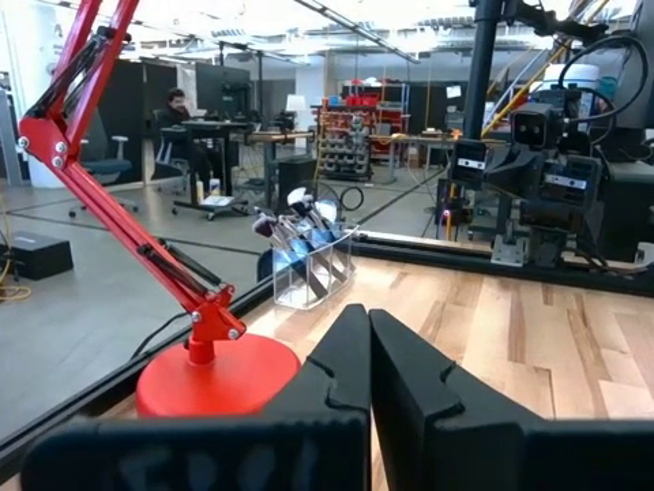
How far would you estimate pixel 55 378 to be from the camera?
1.711 meters

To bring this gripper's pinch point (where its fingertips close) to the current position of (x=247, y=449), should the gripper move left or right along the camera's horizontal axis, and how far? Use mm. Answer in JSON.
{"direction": "left", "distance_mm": 18}

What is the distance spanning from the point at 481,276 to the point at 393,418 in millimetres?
507

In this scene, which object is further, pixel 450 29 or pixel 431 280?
pixel 450 29

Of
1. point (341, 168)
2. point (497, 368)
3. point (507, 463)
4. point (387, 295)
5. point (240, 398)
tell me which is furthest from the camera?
point (341, 168)

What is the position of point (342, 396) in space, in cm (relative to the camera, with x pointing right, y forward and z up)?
(0.2, 6.4, -2.2)

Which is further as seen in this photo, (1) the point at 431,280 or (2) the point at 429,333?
(1) the point at 431,280

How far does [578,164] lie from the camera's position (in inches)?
18.96

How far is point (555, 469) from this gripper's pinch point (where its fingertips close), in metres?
0.073

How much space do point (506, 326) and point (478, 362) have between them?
3.09 inches

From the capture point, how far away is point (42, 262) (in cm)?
255.6

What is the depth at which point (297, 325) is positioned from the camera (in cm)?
44.2

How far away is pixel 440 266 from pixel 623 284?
21.4 cm

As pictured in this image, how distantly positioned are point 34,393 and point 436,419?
78.59 inches

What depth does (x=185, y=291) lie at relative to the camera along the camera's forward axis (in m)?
0.352

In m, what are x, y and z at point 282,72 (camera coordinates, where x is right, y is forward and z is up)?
(-0.423, 4.246, 1.653)

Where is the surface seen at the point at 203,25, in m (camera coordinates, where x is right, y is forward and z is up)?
(-1.129, 4.054, 2.018)

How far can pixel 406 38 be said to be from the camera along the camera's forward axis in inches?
156.47

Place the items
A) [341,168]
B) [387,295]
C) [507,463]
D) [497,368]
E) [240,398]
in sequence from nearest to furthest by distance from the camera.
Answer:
1. [507,463]
2. [240,398]
3. [497,368]
4. [387,295]
5. [341,168]

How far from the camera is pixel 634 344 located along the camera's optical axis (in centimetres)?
40.8

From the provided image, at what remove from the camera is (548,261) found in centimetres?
56.1

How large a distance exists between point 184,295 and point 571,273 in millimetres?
450

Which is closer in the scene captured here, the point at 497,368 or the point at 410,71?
the point at 497,368

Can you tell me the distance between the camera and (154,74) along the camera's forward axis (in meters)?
3.812

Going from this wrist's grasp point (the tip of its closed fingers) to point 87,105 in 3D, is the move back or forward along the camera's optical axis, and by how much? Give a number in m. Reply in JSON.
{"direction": "forward", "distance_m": 0.218}

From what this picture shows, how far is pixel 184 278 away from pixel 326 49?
4.198 m

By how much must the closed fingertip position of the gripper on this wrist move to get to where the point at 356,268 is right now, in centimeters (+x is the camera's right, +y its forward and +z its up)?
(2.7, 46.2, -0.9)
